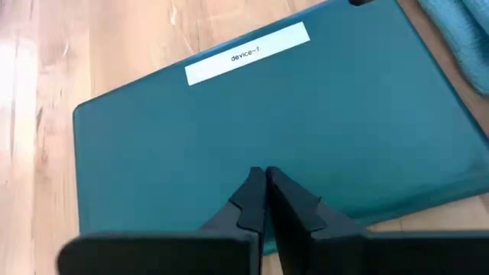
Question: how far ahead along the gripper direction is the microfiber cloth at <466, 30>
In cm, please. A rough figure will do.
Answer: 3

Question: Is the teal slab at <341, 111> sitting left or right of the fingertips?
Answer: right

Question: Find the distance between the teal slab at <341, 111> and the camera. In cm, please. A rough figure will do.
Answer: 11

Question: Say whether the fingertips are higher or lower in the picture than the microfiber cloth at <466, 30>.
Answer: lower

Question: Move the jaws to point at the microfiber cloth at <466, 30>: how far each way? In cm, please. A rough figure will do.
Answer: right: 9, up: 6

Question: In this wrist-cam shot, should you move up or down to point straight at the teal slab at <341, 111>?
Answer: up

